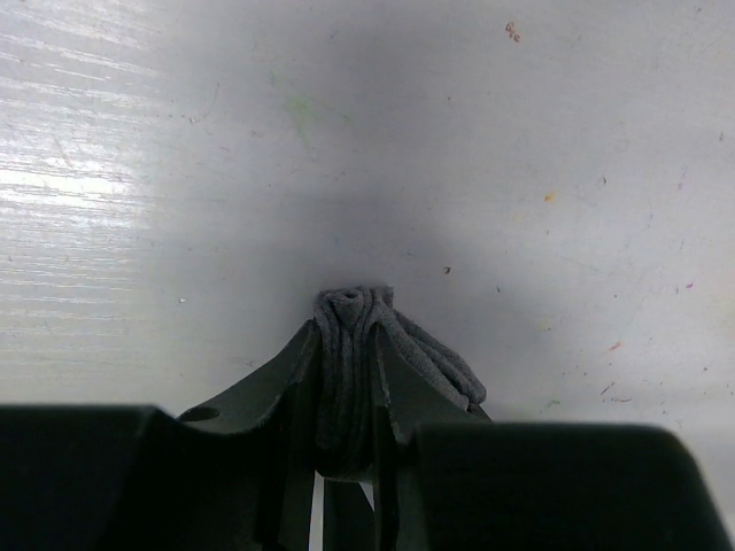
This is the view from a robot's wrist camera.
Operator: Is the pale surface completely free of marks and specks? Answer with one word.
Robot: No
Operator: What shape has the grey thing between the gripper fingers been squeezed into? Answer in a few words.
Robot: a folded, bunched-up bundle
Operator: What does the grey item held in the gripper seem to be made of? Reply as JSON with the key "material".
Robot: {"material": "fabric"}
Operator: How far apart, point to point, are the surface at <142, 302> and the surface at <116, 316>? No need to be exact.
Robot: 9 millimetres.
Operator: Which is farther away in this picture, the surface at <620, 364> or the surface at <358, 242>?
Robot: The surface at <620, 364>.
Operator: Taking depth into account, what's the distance between the grey sock at <350, 367> and the surface at <358, 242>? No need to be exact.
Robot: 40 millimetres.
Operator: Say the depth of the grey sock at <350, 367>. No need to be exact.
Robot: 143 millimetres.
